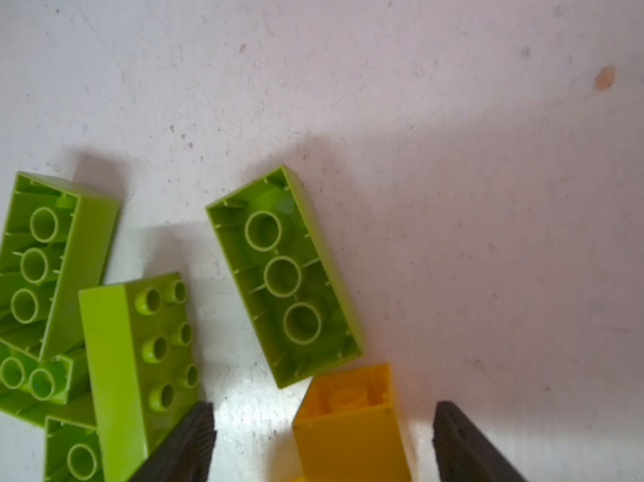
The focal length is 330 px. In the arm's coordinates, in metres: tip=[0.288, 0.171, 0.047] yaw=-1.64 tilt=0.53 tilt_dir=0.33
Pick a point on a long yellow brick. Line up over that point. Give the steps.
Long yellow brick: pixel (356, 448)
Where the gripper would land: (317, 413)
Gap right in the image ≈ 0.012 m
Gap up in the image ≈ -0.009 m
Image right, in the arm's axes = (cos(yaw), sin(yaw)) = (cos(-1.64), sin(-1.64)) = (-0.069, -0.998)
Image up, in the arm's axes = (-sin(yaw), cos(yaw)) = (0.998, -0.069)
Move = gap right * image right + gap up * image up = 0.012 * (-0.069, -0.998) + (-0.009) * (0.998, -0.069) = (-0.010, -0.011) m
New position = tip + move = (0.288, 0.171) + (-0.010, -0.011) = (0.278, 0.160) m
Length of the move = sqrt((-0.010)^2 + (-0.011)^2) = 0.015 m
Lined up already (within 0.02 m)? 0.015 < 0.02, so yes
